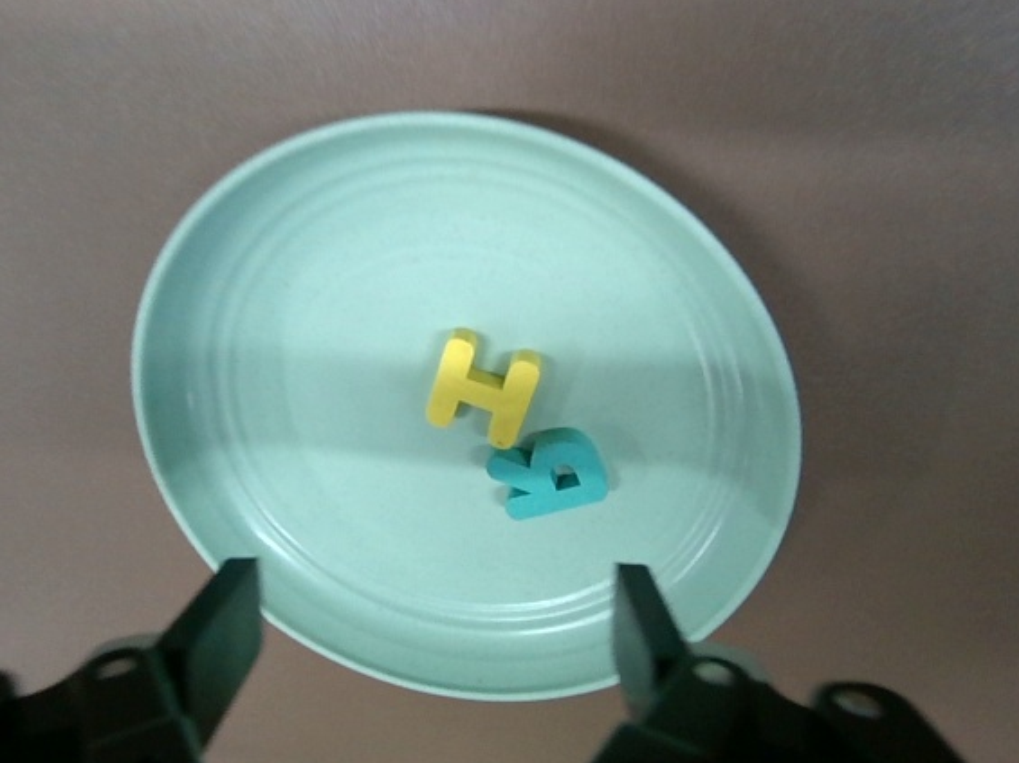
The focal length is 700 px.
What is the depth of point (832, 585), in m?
0.234
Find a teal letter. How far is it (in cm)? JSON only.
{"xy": [549, 473], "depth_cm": 22.0}
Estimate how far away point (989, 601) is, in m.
0.226
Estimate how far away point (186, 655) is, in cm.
11.6
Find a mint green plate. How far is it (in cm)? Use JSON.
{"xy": [258, 226], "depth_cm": 20.3}
